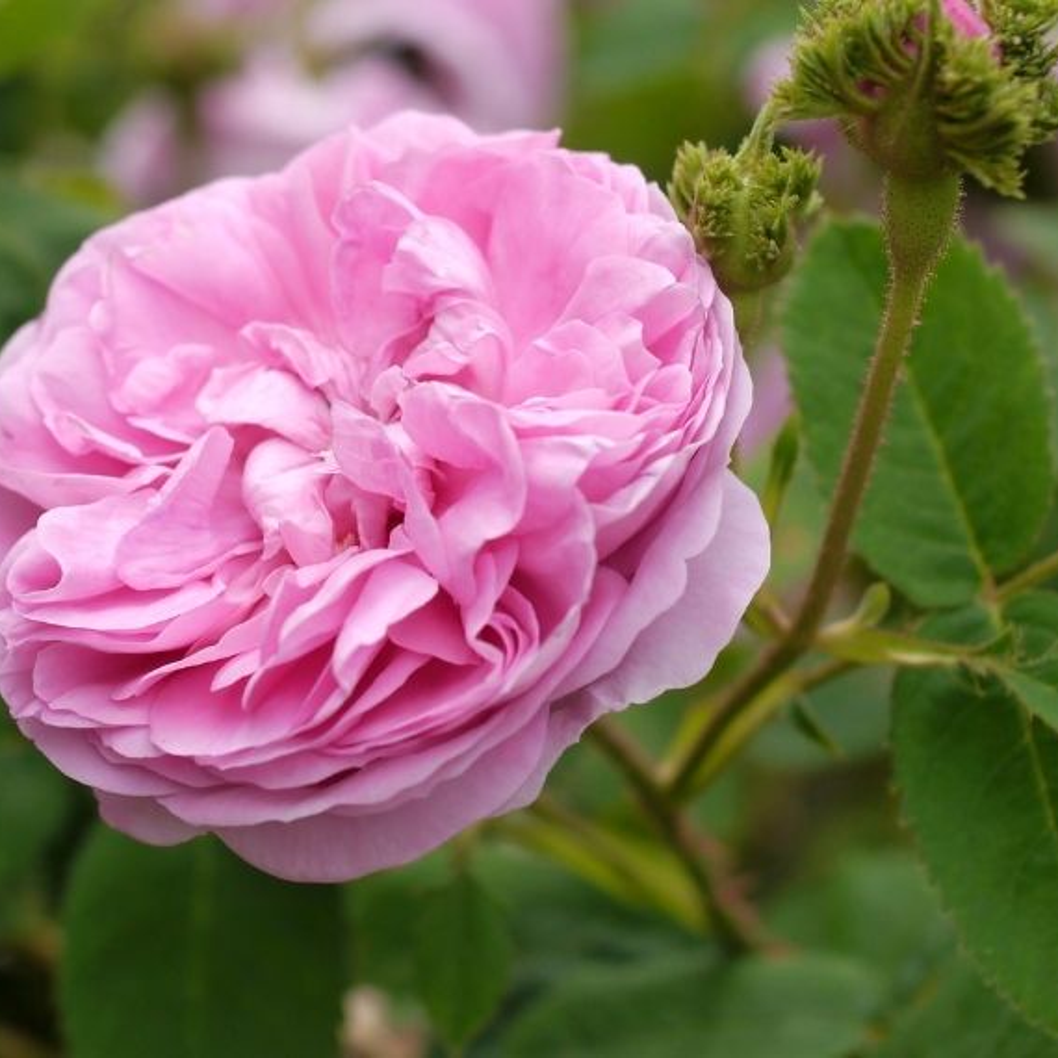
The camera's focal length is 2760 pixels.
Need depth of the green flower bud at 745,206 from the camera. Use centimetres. That's 24.4 centimetres.
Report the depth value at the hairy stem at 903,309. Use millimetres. Approximately 247 millimetres.
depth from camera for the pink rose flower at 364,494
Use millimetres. I'd estimate 253 millimetres.
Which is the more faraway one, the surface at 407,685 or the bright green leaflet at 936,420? The bright green leaflet at 936,420, by depth.
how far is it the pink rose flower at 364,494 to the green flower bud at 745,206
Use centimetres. I'd say 4.3 centimetres.
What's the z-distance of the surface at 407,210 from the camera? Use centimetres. That's 25.7 centimetres.
